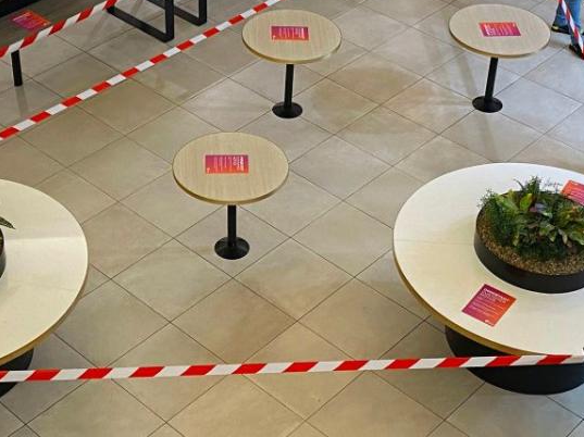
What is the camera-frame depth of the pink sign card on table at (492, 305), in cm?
597.7
